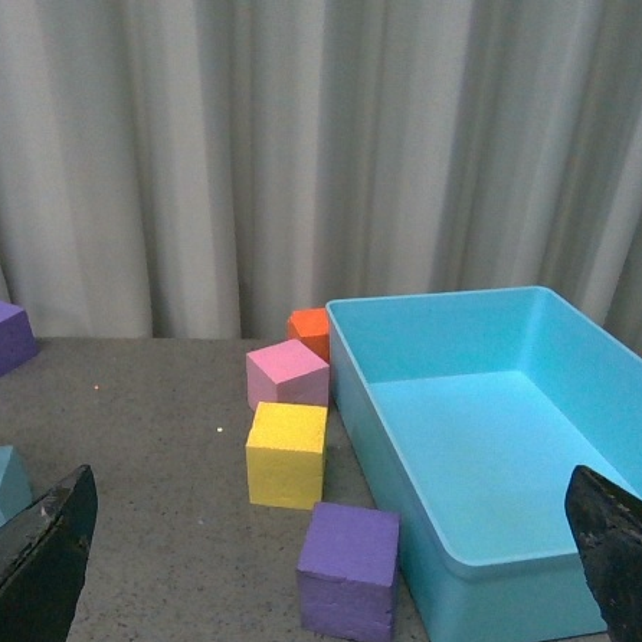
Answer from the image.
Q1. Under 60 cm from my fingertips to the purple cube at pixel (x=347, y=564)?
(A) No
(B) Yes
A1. (B)

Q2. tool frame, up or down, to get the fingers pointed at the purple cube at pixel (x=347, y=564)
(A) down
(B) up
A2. (A)

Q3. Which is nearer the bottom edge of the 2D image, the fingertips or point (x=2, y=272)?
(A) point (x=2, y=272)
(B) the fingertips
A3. (B)

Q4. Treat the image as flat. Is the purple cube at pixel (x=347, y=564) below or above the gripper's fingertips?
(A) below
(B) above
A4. (A)

